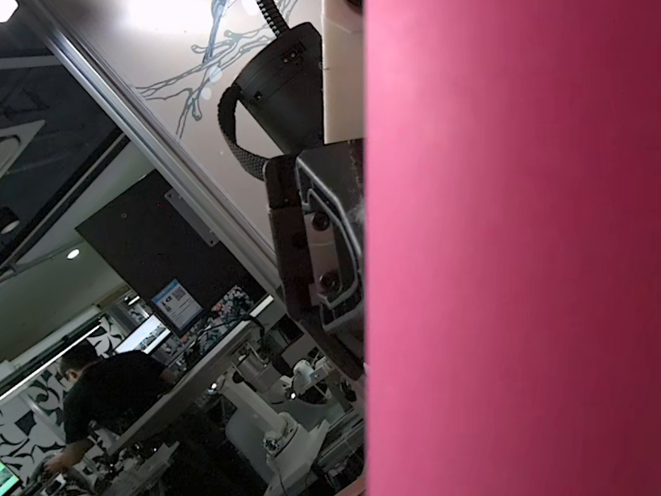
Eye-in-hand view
Question: Please tell me the depth of the surface at [205, 203] as seen from the camera. Tell me briefly.
Answer: The surface at [205, 203] sits about 846 mm away.

Question: What depth does the camera see the surface at [125, 64] at? Tell me briefly.
Answer: Roughly 837 mm from the viewpoint.

Question: In this picture, how far from the camera is the surface at [118, 45]? Tell me briefly.
Answer: Maybe 830 mm.

Question: What is the true 3D distance from the surface at [125, 64] to the surface at [120, 24]? Tell me briefly.
Answer: It comes to 52 mm.

Question: Pick the nearer of the surface at [70, 26] and the surface at [193, 270]. Tell me briefly.
Answer: Should be the surface at [70, 26].

